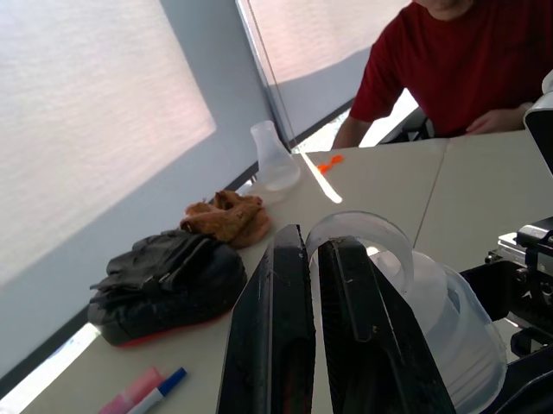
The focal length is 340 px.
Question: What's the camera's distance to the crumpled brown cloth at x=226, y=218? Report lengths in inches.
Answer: 22.4

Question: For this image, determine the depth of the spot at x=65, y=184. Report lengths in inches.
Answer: 26.7

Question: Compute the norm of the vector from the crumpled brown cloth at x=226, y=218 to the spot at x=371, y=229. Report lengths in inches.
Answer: 19.5

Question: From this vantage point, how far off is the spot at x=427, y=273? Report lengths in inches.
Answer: 3.9

